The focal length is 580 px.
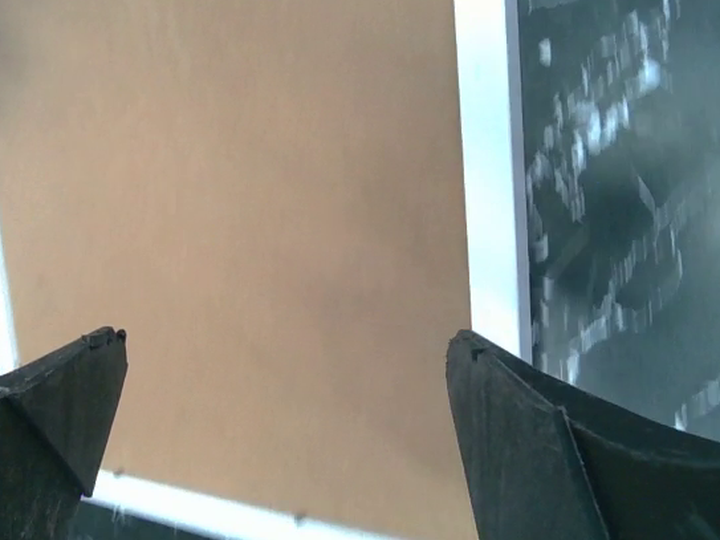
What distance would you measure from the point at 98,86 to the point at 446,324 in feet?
0.776

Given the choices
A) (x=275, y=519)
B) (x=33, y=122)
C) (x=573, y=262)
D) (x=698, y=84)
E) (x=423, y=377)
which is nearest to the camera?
(x=698, y=84)

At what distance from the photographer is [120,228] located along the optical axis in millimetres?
322

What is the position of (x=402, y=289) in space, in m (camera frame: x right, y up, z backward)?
(0.017, -0.009, -0.249)

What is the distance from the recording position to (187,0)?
28.2 centimetres

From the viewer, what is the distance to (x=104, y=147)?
0.320 m

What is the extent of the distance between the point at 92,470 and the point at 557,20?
0.217 metres

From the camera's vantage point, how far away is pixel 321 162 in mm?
258

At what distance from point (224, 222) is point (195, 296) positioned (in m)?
0.046

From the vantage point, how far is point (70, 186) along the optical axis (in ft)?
1.103

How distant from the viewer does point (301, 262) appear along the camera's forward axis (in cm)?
26.8

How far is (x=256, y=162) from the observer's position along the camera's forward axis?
0.897ft

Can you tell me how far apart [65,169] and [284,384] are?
192 mm

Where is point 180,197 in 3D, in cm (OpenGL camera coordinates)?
(-9.6, 3.9, -29.9)

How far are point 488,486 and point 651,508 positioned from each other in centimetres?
5.7

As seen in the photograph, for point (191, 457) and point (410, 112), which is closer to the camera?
point (410, 112)

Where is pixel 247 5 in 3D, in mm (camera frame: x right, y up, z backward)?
(-53, 124, -266)

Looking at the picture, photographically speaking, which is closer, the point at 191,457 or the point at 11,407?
the point at 11,407

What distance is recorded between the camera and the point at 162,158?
301mm

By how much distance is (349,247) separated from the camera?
0.257 meters

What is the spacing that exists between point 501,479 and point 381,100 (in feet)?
0.569

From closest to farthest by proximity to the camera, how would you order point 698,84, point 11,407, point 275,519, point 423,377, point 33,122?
point 11,407 → point 698,84 → point 423,377 → point 275,519 → point 33,122
